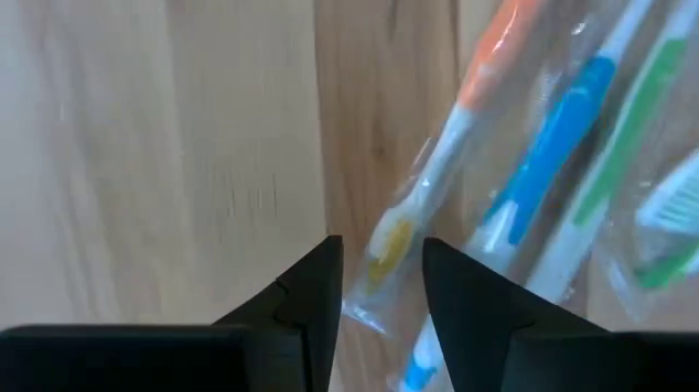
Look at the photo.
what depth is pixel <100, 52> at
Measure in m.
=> ~0.107 metres
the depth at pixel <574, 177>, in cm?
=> ~10.7 centimetres
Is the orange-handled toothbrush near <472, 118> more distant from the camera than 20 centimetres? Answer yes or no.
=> no
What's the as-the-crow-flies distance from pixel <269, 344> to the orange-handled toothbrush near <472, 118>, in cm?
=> ~9.3 centimetres
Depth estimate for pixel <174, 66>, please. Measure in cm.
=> ~10.8 centimetres
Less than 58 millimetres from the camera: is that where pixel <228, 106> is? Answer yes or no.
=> no
